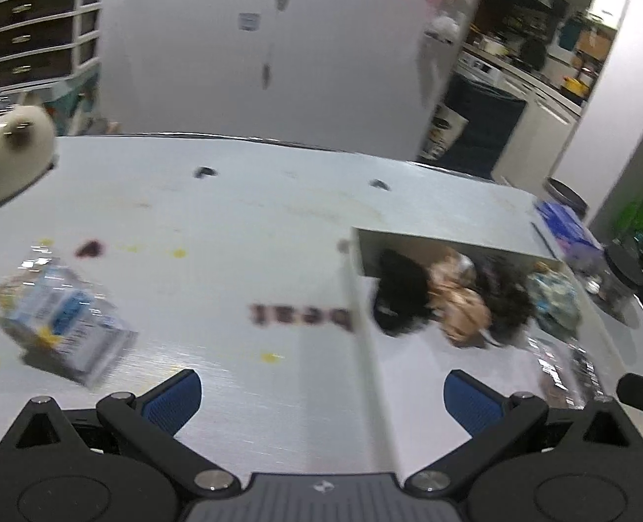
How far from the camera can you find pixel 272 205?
453 mm

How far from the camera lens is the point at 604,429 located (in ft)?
0.224

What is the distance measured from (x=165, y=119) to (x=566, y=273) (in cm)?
118.3

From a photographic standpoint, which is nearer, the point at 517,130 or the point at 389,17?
the point at 389,17

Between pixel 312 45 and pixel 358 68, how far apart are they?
0.167m

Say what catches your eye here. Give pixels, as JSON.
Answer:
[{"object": "cream cat-shaped plush", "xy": [3, 152]}]

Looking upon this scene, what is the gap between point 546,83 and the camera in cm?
187.8

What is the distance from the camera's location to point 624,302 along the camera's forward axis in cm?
43.8

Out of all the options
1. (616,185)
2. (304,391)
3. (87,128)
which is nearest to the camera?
(304,391)

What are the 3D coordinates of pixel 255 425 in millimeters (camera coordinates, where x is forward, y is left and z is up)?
(249, 49, -121)

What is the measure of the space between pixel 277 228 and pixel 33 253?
0.287 m

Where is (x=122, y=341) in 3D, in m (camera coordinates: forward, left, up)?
(0.267, 0.165, -0.064)

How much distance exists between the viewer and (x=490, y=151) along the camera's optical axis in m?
1.381

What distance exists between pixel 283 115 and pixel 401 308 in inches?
38.65

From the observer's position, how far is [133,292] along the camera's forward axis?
0.310m

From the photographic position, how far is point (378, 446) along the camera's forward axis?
253mm

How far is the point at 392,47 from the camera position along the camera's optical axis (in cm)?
101.1

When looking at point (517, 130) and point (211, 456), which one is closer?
point (211, 456)
